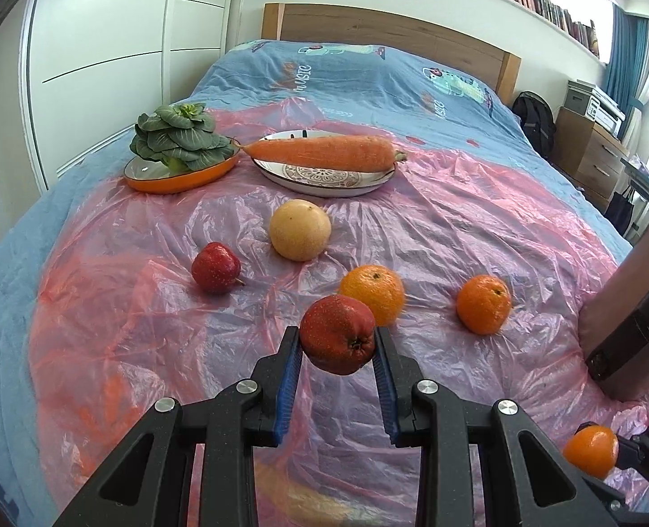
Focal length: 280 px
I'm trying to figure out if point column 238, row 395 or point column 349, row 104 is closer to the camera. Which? point column 238, row 395
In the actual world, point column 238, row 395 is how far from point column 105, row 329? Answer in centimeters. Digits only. 13.2
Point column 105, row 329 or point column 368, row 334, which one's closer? point column 368, row 334
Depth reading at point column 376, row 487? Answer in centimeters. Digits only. 10.3
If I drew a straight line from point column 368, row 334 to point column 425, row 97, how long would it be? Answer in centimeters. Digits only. 107.1
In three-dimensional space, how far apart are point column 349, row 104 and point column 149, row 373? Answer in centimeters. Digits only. 82.9
